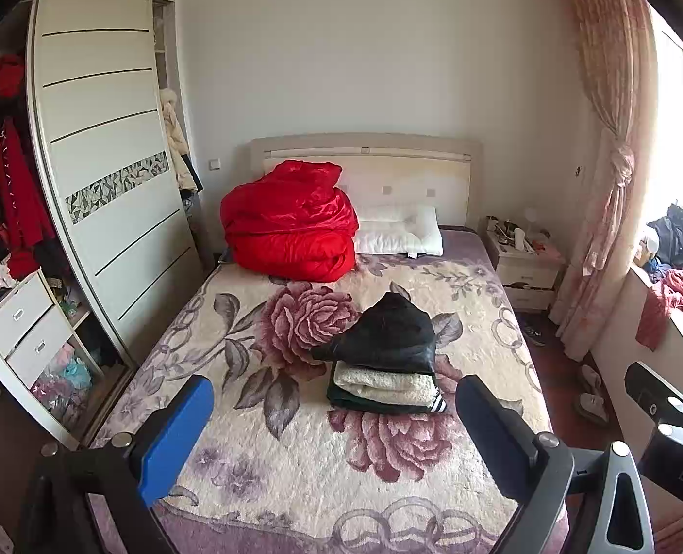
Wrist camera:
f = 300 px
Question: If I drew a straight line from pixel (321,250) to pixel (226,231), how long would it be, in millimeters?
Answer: 456

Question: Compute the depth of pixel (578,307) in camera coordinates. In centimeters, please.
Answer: 130.6

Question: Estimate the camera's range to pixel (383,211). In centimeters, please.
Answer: 166.9

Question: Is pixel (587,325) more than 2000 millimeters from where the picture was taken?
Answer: No

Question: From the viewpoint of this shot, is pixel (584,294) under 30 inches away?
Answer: No

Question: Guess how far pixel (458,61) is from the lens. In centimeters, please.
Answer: 128.2

